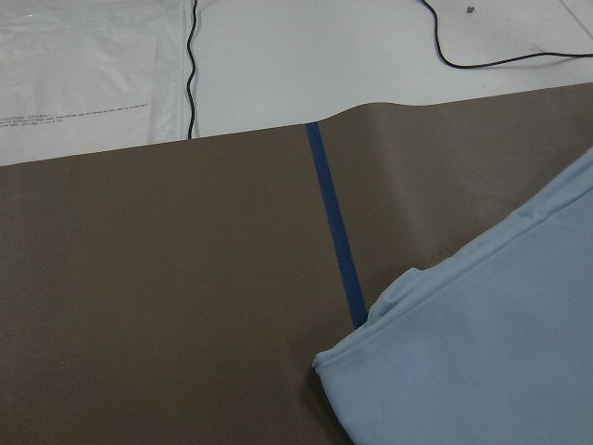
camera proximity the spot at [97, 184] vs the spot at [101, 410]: spot at [101, 410]
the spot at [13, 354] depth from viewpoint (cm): 26
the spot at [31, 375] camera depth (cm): 26
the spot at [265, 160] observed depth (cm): 33
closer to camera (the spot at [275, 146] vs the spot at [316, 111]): spot at [275, 146]
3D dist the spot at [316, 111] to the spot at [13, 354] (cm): 38
